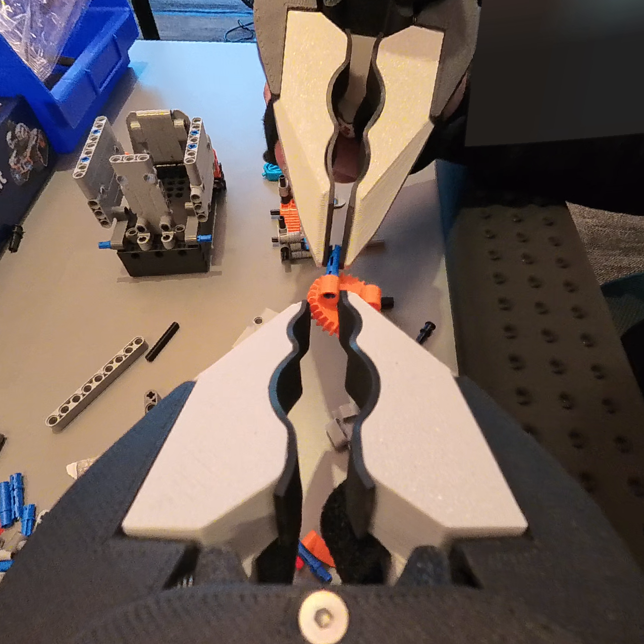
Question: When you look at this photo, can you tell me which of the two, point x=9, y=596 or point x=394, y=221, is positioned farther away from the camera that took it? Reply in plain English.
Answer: The more distant is point x=394, y=221.

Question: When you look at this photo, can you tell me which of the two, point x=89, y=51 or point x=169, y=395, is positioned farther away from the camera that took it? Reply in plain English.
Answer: The more distant is point x=89, y=51.

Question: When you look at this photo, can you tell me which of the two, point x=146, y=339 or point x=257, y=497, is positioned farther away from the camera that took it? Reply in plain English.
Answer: The more distant is point x=146, y=339.

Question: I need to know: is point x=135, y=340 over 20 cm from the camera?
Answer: yes

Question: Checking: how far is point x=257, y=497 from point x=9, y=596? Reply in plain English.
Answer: Approximately 3.6 cm.

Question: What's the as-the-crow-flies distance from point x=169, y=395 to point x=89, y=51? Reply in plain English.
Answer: Approximately 45.9 cm.

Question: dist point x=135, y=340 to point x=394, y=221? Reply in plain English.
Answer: Approximately 21.7 cm.

